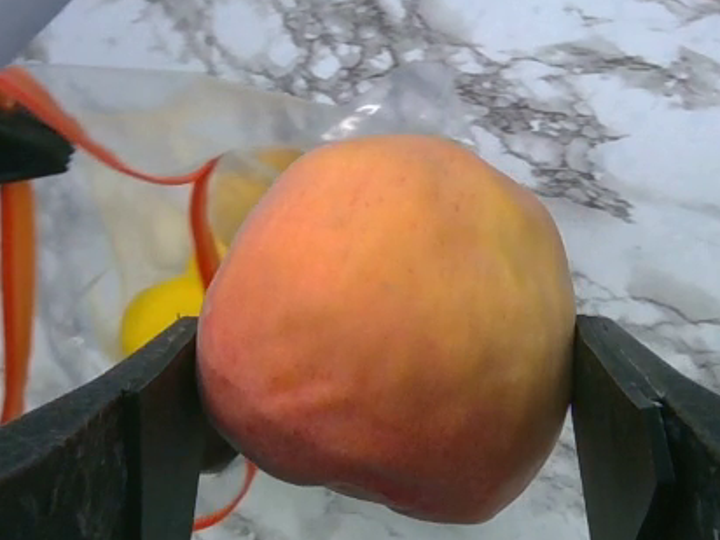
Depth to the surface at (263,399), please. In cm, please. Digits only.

11.9

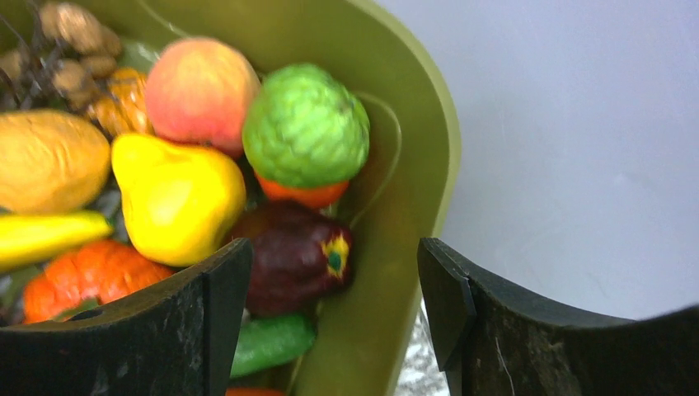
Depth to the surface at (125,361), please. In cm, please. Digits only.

6.3

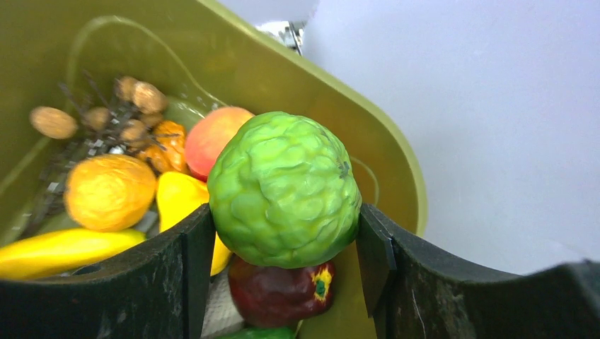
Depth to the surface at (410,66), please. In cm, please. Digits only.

27.1

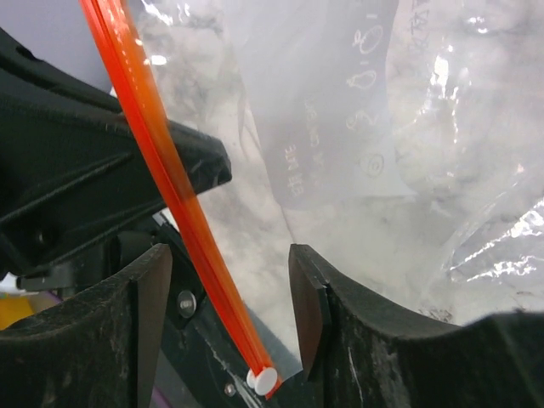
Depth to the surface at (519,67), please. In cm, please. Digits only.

25.3

